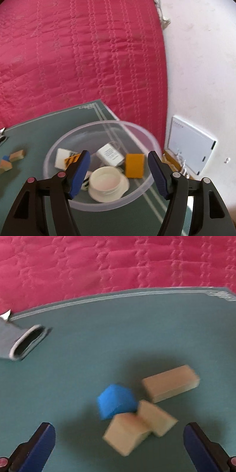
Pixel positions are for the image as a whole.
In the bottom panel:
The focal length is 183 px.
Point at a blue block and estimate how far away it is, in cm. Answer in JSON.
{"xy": [116, 400], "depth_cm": 17.5}
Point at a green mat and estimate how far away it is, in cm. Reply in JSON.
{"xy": [66, 390], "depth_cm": 21.2}
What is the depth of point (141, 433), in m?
0.15
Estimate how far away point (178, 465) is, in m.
0.14
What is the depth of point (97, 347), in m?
0.27
